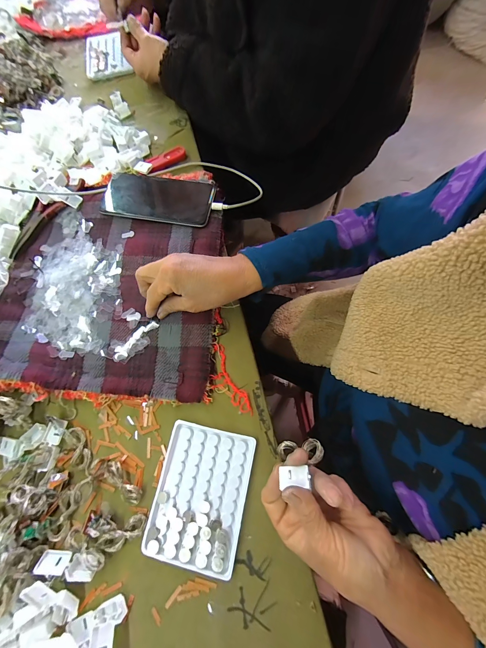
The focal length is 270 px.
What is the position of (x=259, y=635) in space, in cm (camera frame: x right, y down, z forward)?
(1.5, 28.5, 24.9)

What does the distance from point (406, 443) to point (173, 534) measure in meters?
0.244

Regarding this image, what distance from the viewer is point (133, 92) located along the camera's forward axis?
20.69 inches

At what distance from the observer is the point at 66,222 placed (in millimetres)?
400

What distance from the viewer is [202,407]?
32.0cm

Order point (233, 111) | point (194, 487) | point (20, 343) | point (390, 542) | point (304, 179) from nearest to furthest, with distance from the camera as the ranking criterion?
point (390, 542)
point (194, 487)
point (20, 343)
point (233, 111)
point (304, 179)

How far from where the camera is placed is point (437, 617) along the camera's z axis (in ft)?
0.704

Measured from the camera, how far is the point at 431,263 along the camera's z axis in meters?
0.196

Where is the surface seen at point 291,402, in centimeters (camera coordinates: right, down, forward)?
(18.3, 29.7, 103.6)

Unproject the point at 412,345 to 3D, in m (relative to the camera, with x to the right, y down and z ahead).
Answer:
(0.146, 0.019, 0.236)

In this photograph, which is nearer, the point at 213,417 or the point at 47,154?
the point at 213,417

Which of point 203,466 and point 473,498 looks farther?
point 203,466

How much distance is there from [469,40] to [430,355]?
238.5cm

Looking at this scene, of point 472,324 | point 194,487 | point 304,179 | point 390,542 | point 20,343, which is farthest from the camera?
point 304,179

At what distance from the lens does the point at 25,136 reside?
44.9 cm

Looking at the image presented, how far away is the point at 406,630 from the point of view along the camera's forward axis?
21.4 centimetres

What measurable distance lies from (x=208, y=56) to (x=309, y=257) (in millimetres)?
377

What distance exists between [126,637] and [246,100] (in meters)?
0.664

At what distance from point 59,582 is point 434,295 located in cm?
43.0

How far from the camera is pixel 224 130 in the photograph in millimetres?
474

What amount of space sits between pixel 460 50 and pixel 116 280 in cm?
241.6

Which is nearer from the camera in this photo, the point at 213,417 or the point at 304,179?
the point at 213,417

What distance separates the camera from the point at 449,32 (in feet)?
5.271
